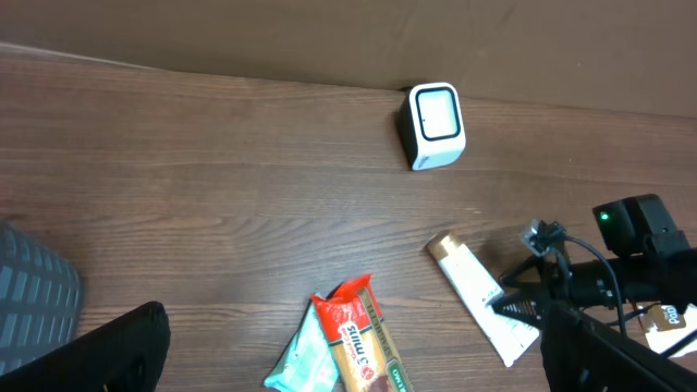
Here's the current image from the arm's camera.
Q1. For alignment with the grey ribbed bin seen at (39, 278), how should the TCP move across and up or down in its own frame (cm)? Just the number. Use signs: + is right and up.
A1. (-30.4, -15.0)

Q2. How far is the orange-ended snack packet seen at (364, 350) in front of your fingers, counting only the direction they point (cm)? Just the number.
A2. 26.3

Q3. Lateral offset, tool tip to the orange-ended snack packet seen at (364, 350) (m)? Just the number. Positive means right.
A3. 0.018

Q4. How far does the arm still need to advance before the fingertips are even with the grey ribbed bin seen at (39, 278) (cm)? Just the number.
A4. 20.1

